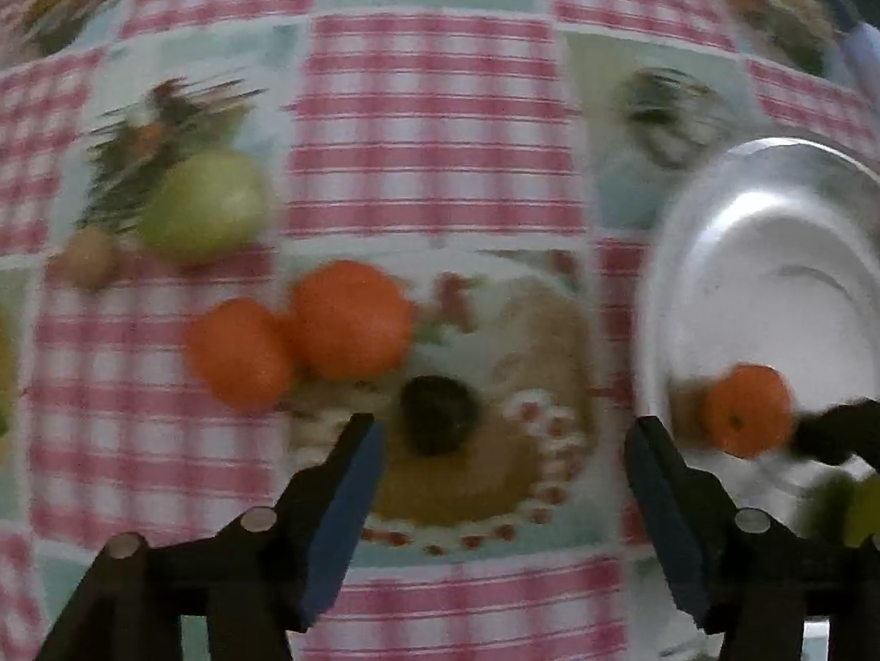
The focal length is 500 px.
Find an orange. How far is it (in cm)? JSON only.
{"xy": [355, 316], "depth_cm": 14.0}
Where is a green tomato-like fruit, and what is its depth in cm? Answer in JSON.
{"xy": [207, 210], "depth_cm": 13.9}
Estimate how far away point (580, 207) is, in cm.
19.7
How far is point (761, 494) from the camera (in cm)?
17.5
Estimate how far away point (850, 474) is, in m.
0.186
